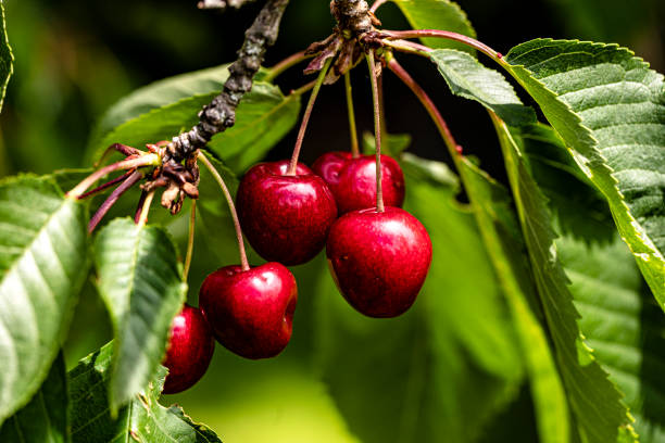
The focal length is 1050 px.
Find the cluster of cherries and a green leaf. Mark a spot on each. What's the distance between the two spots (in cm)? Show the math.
Cluster of cherries: at (295, 239), depth: about 24.1 cm
Green leaf: at (183, 111), depth: about 27.6 cm
Offset across the image: about 4.5 cm
Depth offset = 27.6 - 24.1 = 3.5 cm
Distance = sqrt(offset across the image^2 + depth offset^2) = sqrt(4.5^2 + 3.5^2) = 5.7 cm
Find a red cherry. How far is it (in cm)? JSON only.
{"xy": [379, 260], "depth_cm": 23.2}
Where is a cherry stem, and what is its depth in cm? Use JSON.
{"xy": [376, 131], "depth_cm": 24.4}
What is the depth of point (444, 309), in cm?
37.9
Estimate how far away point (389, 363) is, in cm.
39.1
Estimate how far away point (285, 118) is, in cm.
29.2
